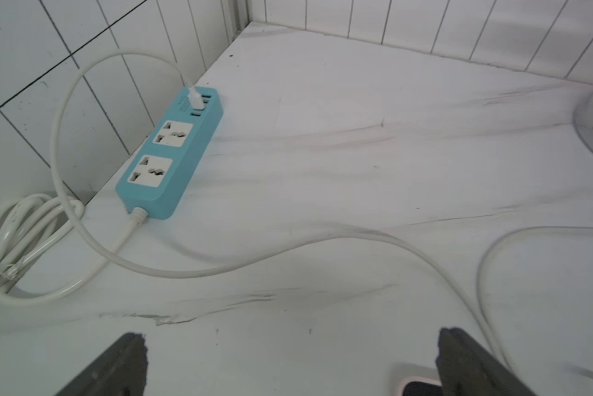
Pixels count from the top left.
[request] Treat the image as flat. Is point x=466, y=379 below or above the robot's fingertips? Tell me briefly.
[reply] Point x=466, y=379 appears below the robot's fingertips in the image.
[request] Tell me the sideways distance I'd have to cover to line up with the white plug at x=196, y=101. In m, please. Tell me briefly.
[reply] Just about 0.090 m left.
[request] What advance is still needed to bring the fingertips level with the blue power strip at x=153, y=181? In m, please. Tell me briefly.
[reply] I'd say 0.195 m.
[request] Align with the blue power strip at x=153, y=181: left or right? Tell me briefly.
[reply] Left!
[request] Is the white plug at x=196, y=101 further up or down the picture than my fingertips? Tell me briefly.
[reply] The white plug at x=196, y=101 is further up in the picture.
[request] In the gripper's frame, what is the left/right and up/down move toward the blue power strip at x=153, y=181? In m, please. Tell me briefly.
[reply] Shift 0.118 m left and 0.057 m down.
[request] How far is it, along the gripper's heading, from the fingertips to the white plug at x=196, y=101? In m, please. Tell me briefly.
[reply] Still 0.280 m.
